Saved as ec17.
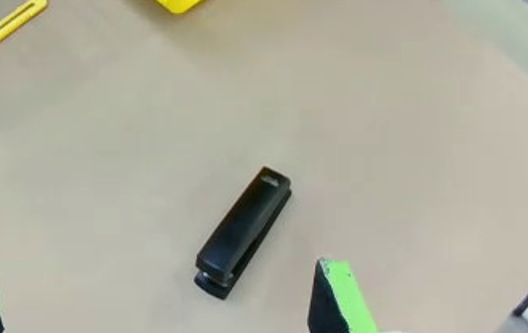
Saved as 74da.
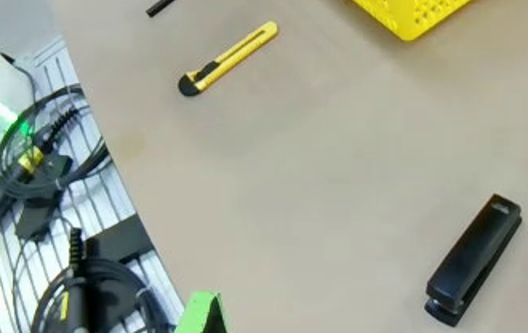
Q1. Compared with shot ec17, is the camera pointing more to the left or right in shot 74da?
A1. left

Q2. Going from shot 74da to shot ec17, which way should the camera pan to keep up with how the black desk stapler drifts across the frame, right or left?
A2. left

